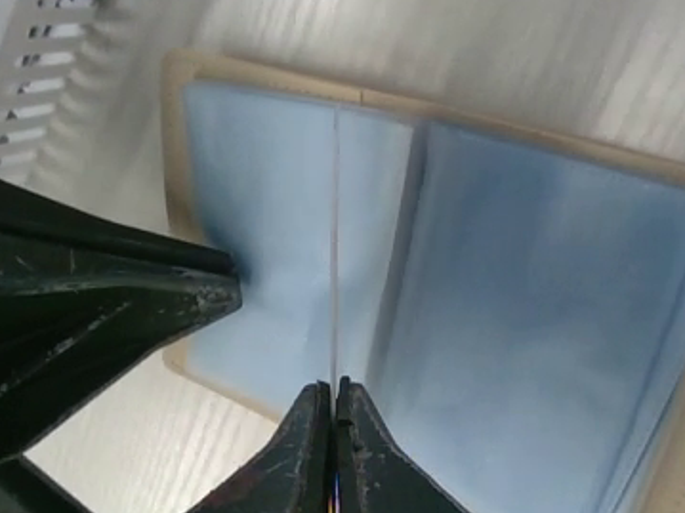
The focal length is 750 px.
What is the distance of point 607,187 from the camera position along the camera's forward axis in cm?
16.1

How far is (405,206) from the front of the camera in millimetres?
186

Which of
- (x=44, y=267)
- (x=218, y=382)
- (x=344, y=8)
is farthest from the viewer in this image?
(x=218, y=382)

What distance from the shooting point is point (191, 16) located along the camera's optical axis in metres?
0.211

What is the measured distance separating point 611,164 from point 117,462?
0.667 ft

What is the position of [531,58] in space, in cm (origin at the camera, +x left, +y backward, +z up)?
(-4.2, -16.8, 4.4)

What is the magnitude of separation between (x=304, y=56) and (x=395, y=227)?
2.00 inches

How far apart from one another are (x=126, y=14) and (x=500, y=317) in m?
0.139

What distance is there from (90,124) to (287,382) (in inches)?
4.06

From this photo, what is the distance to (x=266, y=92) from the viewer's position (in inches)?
7.92

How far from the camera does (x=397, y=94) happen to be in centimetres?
18.5

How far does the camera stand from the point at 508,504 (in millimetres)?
188

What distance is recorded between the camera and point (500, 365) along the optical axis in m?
0.181

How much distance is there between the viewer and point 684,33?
15.2 centimetres

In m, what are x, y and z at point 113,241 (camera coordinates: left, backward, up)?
(0.056, -0.185, 0.004)

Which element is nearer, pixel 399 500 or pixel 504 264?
pixel 399 500

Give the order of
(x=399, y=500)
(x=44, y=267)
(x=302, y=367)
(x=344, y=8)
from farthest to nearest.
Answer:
1. (x=302, y=367)
2. (x=344, y=8)
3. (x=44, y=267)
4. (x=399, y=500)

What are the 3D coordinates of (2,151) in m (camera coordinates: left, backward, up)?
(0.104, -0.231, 0.032)

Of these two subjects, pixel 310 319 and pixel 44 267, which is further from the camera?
pixel 310 319

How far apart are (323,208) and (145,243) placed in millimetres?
46

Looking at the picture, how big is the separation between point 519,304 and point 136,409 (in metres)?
0.148

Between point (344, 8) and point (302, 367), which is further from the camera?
point (302, 367)

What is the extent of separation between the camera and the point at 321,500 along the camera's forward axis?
0.090 m
